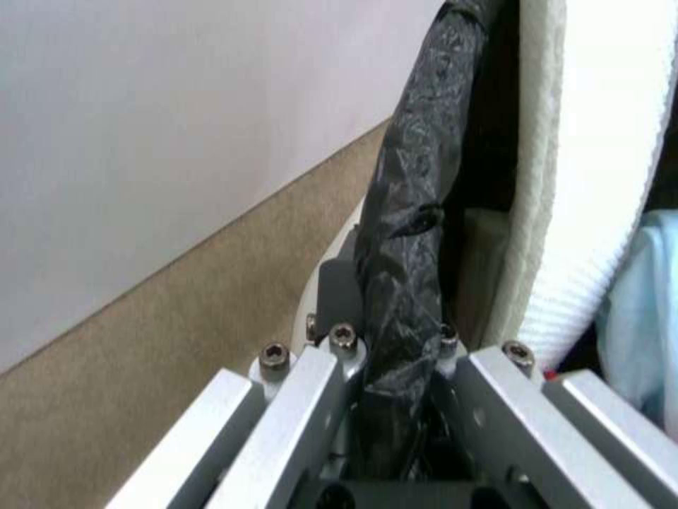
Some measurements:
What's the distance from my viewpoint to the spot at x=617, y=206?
~132 mm
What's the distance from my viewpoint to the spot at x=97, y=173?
~297 mm
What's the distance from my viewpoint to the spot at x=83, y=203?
~303 mm
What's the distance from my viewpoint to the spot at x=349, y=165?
~589 mm
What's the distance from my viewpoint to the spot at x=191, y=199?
~391 mm
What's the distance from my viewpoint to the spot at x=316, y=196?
~540 mm
